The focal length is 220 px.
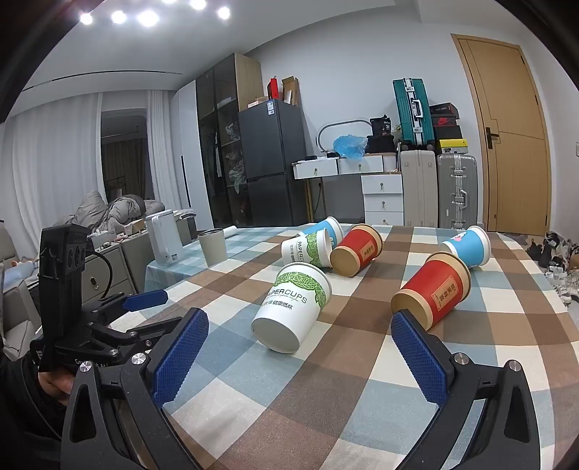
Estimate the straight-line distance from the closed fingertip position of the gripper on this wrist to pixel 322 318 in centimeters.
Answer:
14.3

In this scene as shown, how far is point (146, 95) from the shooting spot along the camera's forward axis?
2172 millimetres

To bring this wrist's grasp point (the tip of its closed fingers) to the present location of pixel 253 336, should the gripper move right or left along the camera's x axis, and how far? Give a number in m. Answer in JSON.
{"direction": "left", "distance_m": 0.055}

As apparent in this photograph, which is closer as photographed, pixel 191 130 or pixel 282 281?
pixel 282 281

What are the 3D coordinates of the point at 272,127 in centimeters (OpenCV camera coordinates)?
(-26.5, -121.1, 195.3)

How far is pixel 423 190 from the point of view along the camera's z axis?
152.8 centimetres

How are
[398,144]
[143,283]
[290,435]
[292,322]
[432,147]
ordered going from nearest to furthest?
[290,435]
[292,322]
[143,283]
[432,147]
[398,144]

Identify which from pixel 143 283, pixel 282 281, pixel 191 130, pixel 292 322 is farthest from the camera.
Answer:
pixel 191 130

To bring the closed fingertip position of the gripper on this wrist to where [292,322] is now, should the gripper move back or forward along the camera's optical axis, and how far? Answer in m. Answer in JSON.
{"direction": "forward", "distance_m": 0.063}

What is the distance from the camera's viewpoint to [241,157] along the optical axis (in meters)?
2.39

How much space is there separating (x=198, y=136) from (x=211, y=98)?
54.7cm

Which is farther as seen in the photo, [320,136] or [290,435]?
[320,136]

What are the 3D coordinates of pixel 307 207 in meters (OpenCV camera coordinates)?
(0.092, -0.470, 2.420)

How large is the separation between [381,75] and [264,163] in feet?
5.22

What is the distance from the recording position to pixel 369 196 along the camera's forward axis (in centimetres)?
179.8

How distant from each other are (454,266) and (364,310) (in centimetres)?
12.2

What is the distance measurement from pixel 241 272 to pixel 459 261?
38.3 centimetres

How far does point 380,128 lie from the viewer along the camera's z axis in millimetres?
1572

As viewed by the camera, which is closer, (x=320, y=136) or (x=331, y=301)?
(x=331, y=301)

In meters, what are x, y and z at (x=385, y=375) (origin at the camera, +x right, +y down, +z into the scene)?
(0.075, 0.110, 0.161)

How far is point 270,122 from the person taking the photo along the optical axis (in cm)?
193.9

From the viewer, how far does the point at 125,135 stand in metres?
2.89

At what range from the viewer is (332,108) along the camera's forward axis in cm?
205.3

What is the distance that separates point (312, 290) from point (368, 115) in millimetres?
2292

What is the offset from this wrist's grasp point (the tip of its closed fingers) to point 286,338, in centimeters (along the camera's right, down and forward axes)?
(-1.3, 4.6, 6.5)

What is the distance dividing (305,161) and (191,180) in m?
1.83

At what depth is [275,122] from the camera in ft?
6.29
